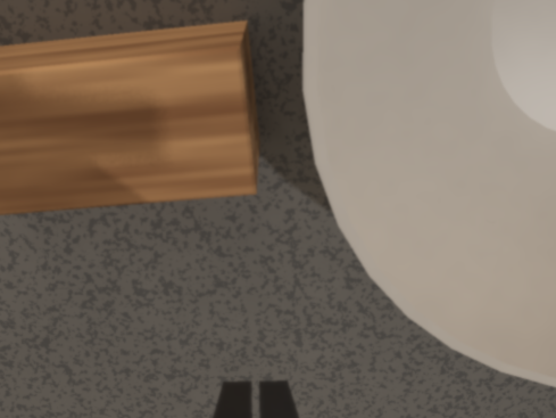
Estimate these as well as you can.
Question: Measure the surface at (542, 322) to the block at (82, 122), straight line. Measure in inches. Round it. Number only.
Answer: 6

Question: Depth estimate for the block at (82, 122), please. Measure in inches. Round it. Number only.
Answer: 5

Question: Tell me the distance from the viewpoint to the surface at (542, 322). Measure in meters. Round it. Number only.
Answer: 0.16

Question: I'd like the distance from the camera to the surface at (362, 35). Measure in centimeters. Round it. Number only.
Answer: 14

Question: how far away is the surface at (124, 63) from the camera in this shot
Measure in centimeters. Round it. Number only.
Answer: 13

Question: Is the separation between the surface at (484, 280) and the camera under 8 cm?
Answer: No.

